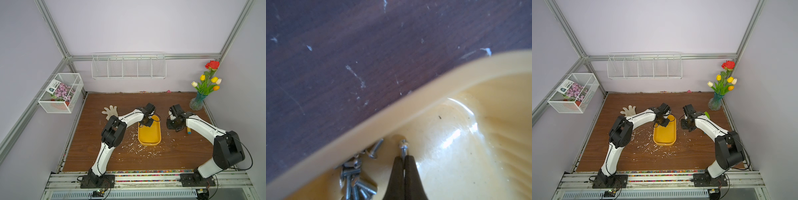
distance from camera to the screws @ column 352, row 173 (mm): 98
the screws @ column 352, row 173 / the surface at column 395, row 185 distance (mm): 52
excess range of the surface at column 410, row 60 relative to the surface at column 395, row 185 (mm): 28
